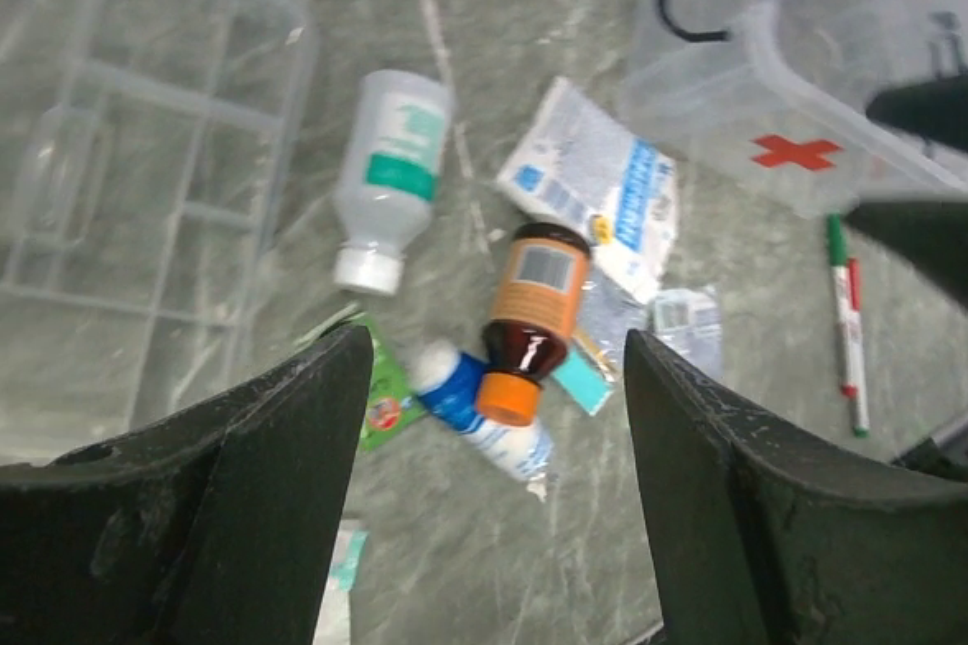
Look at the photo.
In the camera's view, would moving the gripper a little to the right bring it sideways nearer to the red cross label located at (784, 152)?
yes

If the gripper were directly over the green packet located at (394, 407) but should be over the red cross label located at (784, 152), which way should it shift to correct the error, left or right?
right

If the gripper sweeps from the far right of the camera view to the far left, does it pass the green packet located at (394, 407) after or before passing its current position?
after

